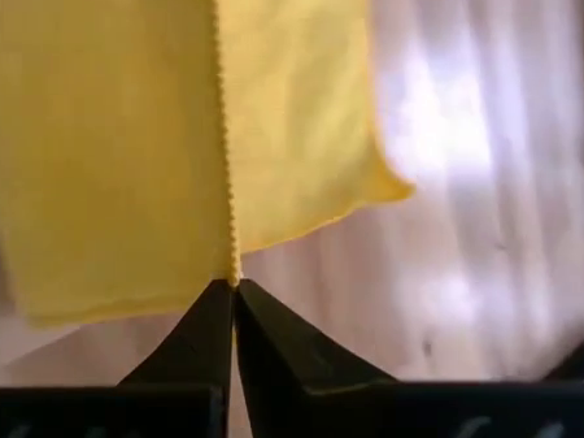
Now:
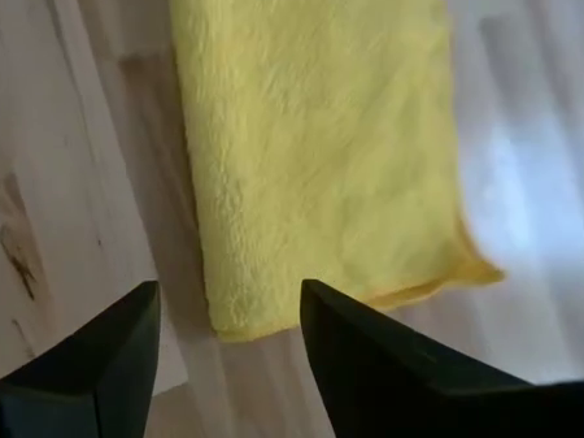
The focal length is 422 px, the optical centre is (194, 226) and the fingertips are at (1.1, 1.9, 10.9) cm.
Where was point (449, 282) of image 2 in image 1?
[360, 203]
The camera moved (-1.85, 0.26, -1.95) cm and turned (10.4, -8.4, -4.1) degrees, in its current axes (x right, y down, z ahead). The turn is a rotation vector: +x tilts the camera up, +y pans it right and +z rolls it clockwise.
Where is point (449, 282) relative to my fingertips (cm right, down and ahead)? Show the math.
Match in image 1: (360, 203)
Lens distortion: small, but the parallax is too slight for a reliable depth
Depth by eye ≈ 23.0 cm
Right of the camera ≈ 14.1 cm
Down from the camera ≈ 3.1 cm
Offset = (right, down, depth) - fingertips = (14.1, 3.1, 23.0) - (1.1, 1.9, 10.9) = (13.0, 1.2, 12.1) cm
Between the fingers? no
